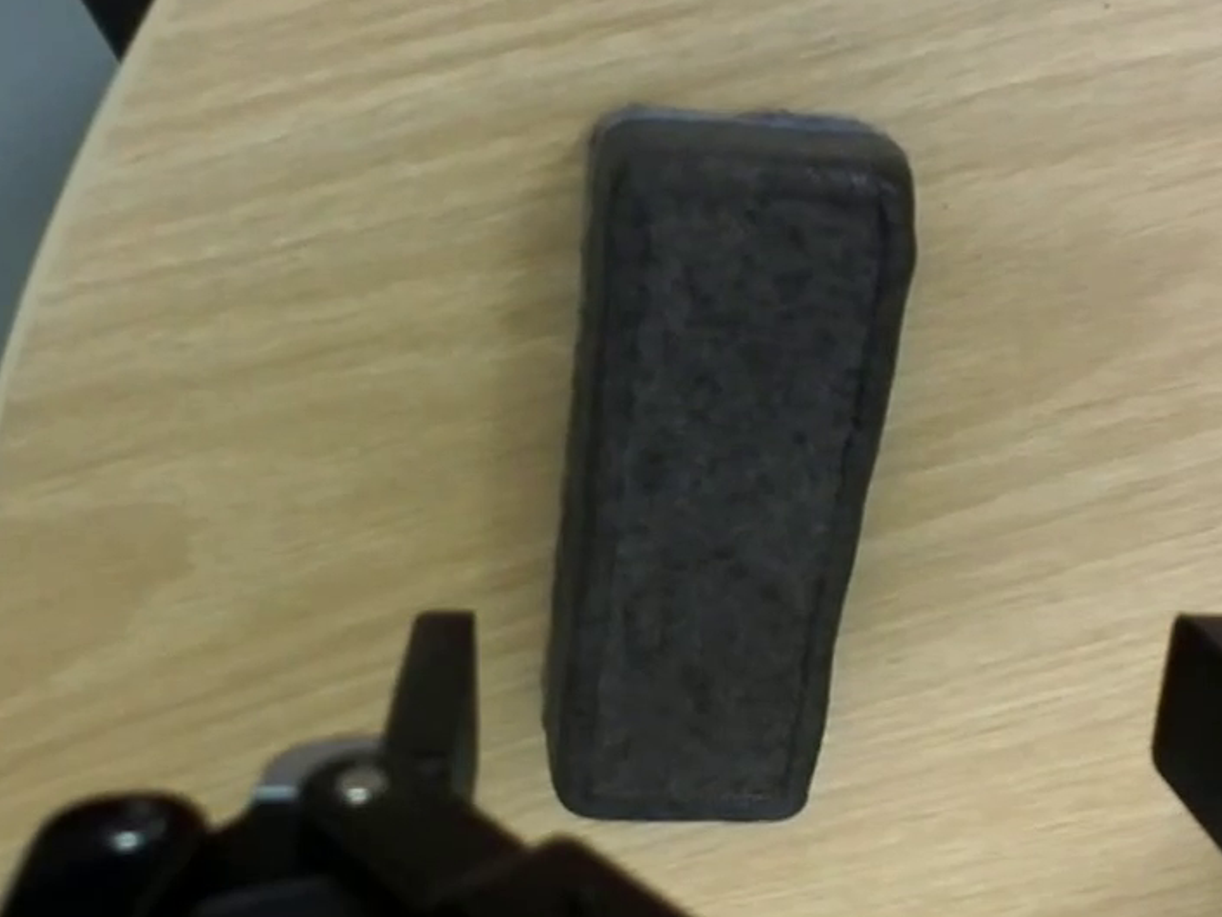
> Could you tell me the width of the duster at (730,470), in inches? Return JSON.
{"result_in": 2.0}
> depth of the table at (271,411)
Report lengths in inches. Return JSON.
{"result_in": 9.0}
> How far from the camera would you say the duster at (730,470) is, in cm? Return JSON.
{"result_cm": 21.4}
